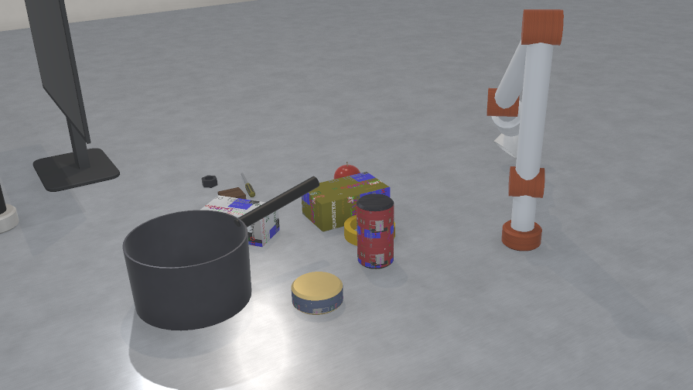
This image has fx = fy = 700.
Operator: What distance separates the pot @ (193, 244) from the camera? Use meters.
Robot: around 1.26 m
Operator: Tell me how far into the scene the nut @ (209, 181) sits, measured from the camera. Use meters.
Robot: around 1.60 m
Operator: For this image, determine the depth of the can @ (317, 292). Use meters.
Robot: around 1.13 m
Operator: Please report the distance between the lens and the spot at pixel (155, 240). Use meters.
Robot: around 1.22 m
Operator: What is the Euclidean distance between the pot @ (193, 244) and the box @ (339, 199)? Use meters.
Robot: around 0.30 m
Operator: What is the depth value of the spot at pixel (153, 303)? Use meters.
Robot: around 1.10 m
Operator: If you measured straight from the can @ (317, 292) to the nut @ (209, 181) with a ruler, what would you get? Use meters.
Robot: around 0.57 m
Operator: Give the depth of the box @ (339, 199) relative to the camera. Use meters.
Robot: around 1.39 m
